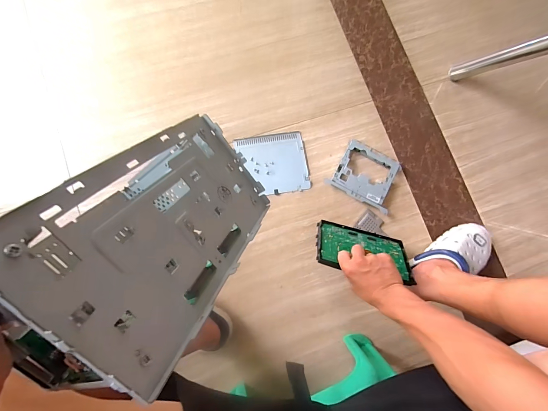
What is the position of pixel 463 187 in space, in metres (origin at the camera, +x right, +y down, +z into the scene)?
(0.487, -0.046, 0.737)

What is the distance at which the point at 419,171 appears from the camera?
28.86 inches

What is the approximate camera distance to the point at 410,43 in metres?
0.778

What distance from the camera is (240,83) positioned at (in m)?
0.740

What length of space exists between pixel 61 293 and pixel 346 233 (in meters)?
0.571

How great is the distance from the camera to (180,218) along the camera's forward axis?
0.202m

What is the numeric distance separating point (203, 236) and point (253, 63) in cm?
66.6

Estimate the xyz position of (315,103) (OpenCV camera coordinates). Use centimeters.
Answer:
(10.8, -26.6, 74.6)

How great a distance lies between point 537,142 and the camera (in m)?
0.761

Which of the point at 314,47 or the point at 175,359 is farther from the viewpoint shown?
the point at 314,47

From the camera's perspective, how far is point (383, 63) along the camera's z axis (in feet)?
2.522

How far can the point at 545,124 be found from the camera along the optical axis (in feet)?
2.482

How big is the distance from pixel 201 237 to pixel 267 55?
0.688 m

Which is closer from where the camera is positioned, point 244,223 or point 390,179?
point 244,223

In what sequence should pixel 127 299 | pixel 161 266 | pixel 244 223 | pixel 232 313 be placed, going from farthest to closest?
pixel 232 313 → pixel 244 223 → pixel 161 266 → pixel 127 299

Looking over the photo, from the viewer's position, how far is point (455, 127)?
75.9 centimetres

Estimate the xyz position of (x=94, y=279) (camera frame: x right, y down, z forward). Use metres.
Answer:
(-0.091, 0.038, 0.146)

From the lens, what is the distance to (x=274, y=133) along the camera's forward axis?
2.400 feet

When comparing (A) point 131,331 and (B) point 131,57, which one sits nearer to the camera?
(A) point 131,331

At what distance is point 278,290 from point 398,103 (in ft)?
1.888

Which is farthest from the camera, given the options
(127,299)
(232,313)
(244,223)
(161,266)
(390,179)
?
(390,179)

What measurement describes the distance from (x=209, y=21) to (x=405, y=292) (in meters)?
0.800

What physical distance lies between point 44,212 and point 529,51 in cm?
82.2
